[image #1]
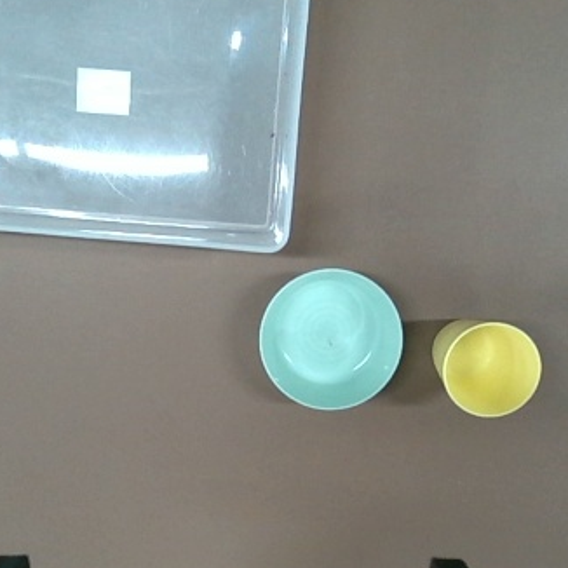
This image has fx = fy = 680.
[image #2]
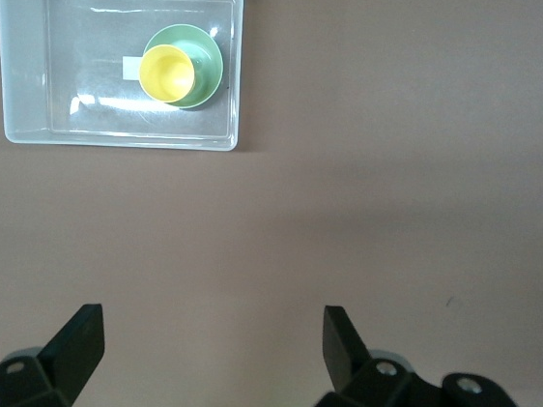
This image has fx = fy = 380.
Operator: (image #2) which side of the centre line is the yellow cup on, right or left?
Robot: Left
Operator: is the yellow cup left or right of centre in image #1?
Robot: Right
